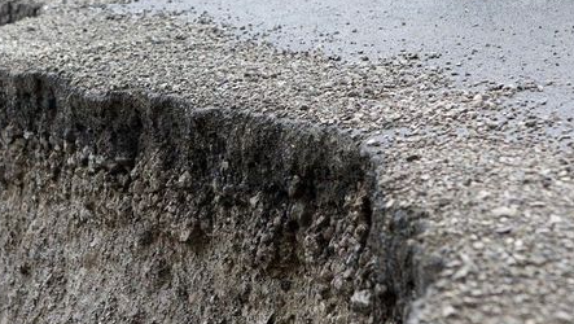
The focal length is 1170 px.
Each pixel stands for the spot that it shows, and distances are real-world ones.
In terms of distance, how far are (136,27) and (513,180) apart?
2.83 meters

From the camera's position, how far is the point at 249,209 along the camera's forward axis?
3891 millimetres

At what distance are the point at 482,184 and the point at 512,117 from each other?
0.60 m

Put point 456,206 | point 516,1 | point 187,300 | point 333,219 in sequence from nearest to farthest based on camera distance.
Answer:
point 456,206, point 333,219, point 187,300, point 516,1

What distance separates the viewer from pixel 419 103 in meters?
3.73

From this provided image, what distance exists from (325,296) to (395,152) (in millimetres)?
558

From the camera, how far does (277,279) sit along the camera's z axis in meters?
3.83

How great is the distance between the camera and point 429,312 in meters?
2.44

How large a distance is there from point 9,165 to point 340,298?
2.27m

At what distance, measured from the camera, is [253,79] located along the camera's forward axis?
13.7 feet

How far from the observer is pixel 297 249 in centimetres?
374

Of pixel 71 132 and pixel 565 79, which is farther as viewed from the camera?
pixel 71 132

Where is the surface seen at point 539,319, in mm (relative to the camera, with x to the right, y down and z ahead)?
(505, 315, 2348)

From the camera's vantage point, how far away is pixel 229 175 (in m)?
3.93

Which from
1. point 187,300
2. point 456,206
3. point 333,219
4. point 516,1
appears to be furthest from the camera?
point 516,1

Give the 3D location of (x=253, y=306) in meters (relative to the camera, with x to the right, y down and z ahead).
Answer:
(-0.11, 0.48, 3.91)

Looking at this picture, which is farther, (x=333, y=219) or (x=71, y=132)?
(x=71, y=132)

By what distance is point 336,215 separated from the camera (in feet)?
11.5

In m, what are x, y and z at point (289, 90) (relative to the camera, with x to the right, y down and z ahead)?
(0.01, -0.25, 4.00)

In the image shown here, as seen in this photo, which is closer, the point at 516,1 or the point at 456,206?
the point at 456,206

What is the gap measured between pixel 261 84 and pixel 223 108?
0.76 ft

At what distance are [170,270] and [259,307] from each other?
1.80ft

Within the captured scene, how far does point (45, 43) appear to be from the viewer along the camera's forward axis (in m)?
5.23
